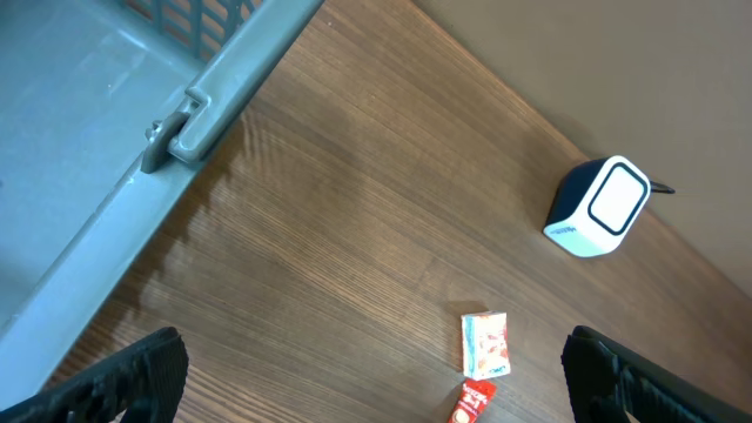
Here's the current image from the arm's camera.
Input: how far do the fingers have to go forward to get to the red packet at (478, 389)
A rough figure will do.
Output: 24 centimeters.
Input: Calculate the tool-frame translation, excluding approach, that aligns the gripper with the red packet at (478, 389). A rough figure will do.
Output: 12 centimeters right, then 31 centimeters down.
